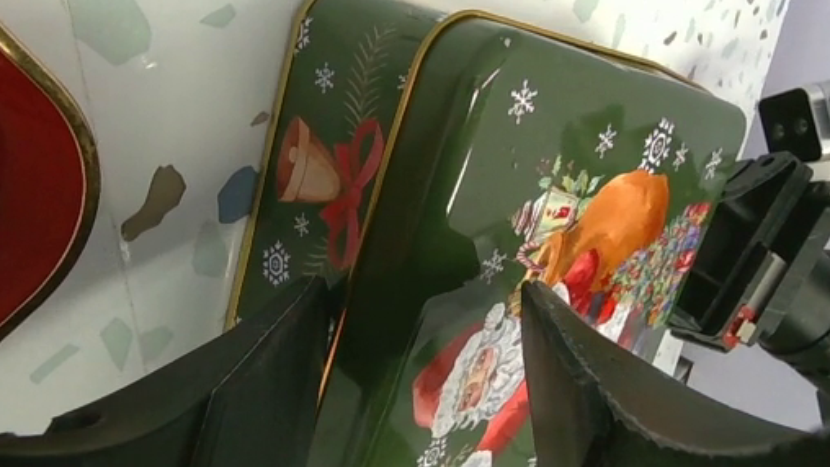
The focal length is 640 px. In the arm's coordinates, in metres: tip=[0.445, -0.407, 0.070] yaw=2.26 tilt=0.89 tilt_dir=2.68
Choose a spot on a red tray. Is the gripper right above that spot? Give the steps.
Red tray: at (10, 146)
Where the gripper would land: (422, 289)
Gap right in the picture ~ -0.060 m
Gap up in the picture ~ 0.044 m
Picture right, in the arm's axes = (cos(yaw), sin(yaw)) = (cos(2.26), sin(2.26)) = (-0.636, 0.772)
Picture up, in the arm's axes = (-sin(yaw), cos(yaw)) = (-0.772, -0.636)
Move = gap right * picture right + gap up * picture up = -0.060 * (-0.636, 0.772) + 0.044 * (-0.772, -0.636) = (0.004, -0.074) m
New position = tip + move = (0.445, -0.407) + (0.004, -0.074) = (0.449, -0.481) m
Length of the move = sqrt(0.004**2 + (-0.074)**2) = 0.074 m
Lined up (within 0.02 m)? 0.074 >= 0.02, so no
